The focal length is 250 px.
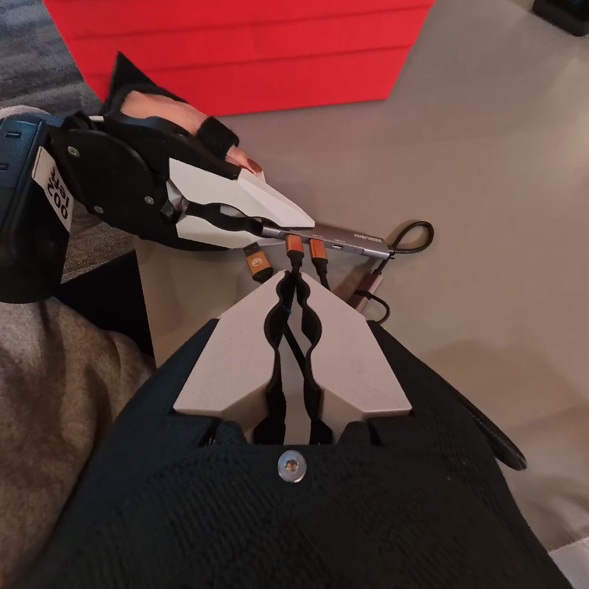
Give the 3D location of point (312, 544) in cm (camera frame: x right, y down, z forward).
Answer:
(0.3, 4.1, 4.1)

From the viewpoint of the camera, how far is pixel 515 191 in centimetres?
23.8

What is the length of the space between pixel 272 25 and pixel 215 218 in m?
0.16

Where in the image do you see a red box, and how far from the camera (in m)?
[239,48], 0.203 m

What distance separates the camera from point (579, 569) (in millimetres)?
160

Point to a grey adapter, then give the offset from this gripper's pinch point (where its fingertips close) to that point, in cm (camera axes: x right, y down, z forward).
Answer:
(369, 285), offset (6.2, 0.6, 4.8)

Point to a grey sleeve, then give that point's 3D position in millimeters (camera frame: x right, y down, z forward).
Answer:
[48,366], at (-239, 70, 239)

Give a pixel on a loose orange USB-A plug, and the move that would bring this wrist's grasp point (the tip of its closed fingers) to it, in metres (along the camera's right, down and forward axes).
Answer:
[259,262], offset (-0.024, -0.008, 0.013)

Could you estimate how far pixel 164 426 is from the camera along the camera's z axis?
0.200ft

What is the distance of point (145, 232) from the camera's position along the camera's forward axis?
189 millimetres

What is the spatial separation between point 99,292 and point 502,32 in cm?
59.0

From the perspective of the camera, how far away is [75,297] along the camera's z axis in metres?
0.32

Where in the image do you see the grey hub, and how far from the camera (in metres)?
(347,243), 0.195 metres

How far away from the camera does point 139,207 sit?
0.558ft

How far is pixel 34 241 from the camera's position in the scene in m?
0.11

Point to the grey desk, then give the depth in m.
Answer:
(462,159), 0.248 m

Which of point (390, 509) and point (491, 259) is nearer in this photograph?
point (390, 509)

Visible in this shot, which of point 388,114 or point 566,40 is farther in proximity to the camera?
point 566,40

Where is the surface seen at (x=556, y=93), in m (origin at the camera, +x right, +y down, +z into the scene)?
(0.286, -0.219, 0.270)

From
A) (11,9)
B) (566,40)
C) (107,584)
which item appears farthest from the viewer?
(11,9)

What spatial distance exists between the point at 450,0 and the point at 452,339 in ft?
1.40

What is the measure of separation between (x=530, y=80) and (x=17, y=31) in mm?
2419

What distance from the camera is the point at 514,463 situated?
0.17m
